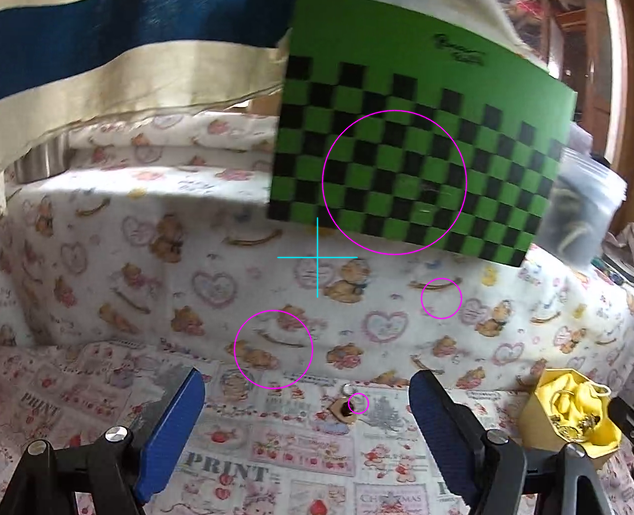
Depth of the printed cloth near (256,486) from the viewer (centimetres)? about 14.5 centimeters
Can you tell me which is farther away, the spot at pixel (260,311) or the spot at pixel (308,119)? the spot at pixel (260,311)
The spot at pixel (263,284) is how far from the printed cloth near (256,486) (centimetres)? about 13.5 centimeters
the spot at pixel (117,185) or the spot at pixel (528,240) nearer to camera the spot at pixel (528,240)
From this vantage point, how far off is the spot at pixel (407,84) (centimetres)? about 13.2 centimeters
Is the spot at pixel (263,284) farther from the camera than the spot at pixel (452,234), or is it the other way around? the spot at pixel (263,284)
